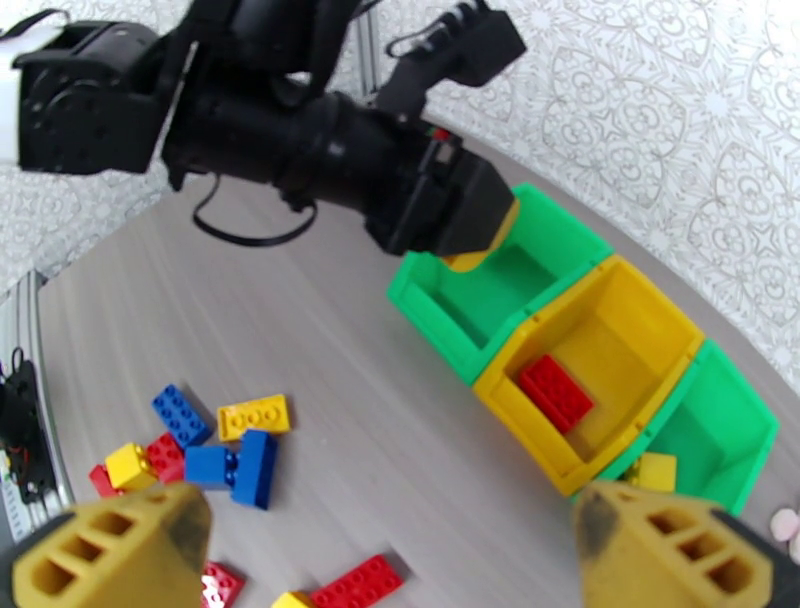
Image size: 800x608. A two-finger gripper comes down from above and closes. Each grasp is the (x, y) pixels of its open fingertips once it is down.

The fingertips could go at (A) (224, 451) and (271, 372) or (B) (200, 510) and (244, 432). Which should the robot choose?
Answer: B

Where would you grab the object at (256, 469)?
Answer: [[211, 503], [260, 423]]

